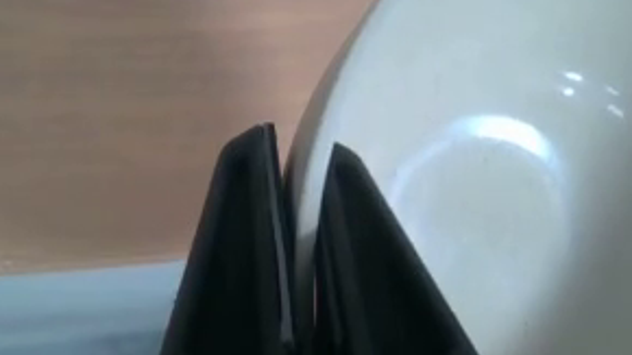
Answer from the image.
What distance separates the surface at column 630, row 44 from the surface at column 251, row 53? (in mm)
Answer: 166 mm
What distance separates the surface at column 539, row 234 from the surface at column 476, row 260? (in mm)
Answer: 18 mm
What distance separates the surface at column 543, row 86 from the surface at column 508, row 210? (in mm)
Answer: 29 mm
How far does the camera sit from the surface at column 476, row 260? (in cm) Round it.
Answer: 17 cm
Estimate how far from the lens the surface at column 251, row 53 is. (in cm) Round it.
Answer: 29 cm
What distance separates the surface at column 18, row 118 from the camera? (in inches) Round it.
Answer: 10 in
